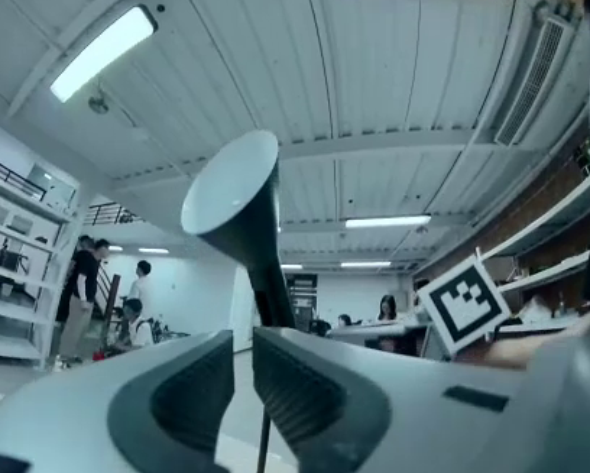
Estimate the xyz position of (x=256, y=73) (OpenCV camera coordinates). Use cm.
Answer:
(-25.7, -134.3, 151.6)

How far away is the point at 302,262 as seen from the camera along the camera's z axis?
563.6cm

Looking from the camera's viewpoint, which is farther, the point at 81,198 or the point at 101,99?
the point at 81,198

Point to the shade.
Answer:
[232,177]

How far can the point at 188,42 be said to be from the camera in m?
1.17

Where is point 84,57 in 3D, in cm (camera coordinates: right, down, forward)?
(-134.2, -122.7, 75.7)

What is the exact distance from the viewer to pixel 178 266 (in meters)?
5.19

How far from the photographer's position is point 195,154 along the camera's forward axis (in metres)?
2.44

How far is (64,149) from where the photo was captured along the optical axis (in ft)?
6.24

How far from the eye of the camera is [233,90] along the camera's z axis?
1.65 metres

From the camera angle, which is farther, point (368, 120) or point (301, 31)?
point (368, 120)

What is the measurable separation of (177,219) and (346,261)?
13.857ft

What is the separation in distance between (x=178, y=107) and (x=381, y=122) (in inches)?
80.34

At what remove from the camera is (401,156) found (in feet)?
8.36

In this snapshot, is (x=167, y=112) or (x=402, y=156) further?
(x=402, y=156)

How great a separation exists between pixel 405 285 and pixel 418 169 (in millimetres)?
4264

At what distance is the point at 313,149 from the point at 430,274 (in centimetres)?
540.7

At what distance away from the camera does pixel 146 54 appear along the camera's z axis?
1.16m
